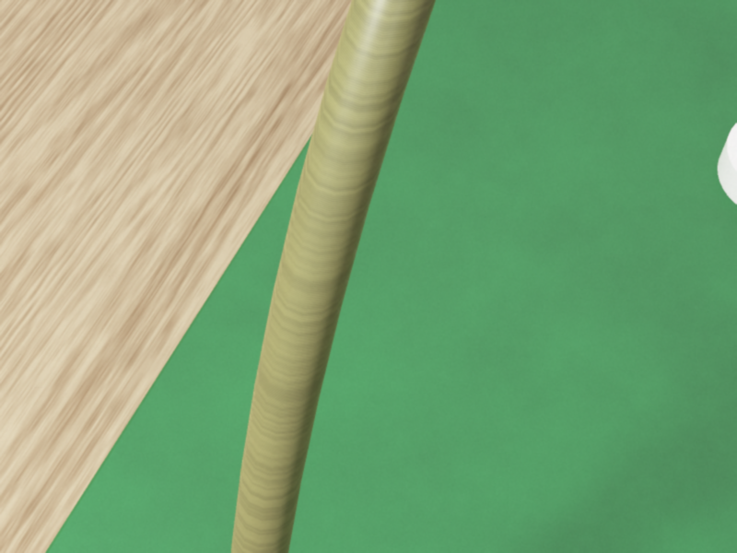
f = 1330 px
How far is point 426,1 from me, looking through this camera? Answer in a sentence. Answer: The range from the camera to point 426,1 is 232 millimetres.
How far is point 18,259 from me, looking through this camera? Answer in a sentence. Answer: The range from the camera to point 18,259 is 1457 millimetres.
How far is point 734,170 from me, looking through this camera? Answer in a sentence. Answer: The range from the camera to point 734,170 is 676 millimetres.
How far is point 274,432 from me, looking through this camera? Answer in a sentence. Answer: The range from the camera to point 274,432 is 286 millimetres.
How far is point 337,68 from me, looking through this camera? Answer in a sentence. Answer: The range from the camera to point 337,68 is 238 millimetres.
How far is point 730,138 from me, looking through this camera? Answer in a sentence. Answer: The range from the camera to point 730,138 is 687 millimetres.
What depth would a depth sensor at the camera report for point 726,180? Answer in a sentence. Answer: The depth of point 726,180 is 687 millimetres.
